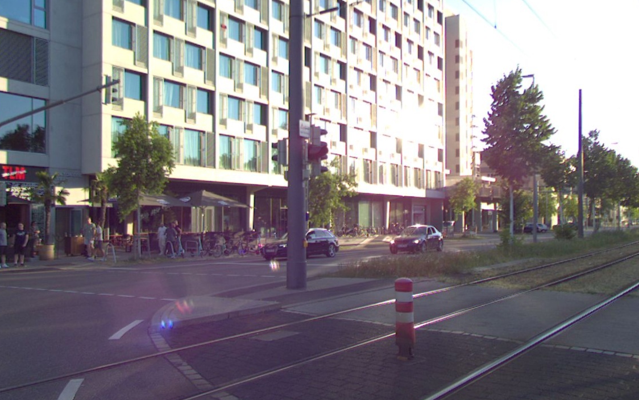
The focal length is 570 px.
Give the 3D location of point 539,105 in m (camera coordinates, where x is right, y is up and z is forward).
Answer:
(9.48, 3.95, 24.96)

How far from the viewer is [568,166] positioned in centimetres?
3359

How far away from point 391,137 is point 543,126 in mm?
36597

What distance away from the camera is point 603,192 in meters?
41.3

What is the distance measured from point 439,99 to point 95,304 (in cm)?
6574

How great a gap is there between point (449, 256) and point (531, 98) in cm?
986

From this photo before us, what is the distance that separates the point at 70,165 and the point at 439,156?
50.1m

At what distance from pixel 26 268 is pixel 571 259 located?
21.5m

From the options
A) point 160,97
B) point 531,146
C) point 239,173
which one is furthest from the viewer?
point 239,173

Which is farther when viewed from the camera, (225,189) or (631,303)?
(225,189)

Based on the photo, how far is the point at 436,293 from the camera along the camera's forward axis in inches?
451

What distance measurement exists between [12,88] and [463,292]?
88.5ft

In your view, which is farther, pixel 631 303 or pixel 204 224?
pixel 204 224

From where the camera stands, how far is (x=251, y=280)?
15060mm

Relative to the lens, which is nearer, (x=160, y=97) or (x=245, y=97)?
(x=160, y=97)

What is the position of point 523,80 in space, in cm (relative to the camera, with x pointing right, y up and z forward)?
(891, 510, 2539)

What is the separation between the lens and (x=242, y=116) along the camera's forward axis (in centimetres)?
4162

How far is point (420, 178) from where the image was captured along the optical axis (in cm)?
6670

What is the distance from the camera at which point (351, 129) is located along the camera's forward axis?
2126 inches

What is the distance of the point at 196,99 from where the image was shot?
37472 mm

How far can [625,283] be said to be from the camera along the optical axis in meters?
13.7

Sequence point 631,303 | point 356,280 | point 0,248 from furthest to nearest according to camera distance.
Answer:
point 0,248, point 356,280, point 631,303

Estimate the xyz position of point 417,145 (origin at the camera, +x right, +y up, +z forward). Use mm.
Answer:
(11234, 6014, 65884)
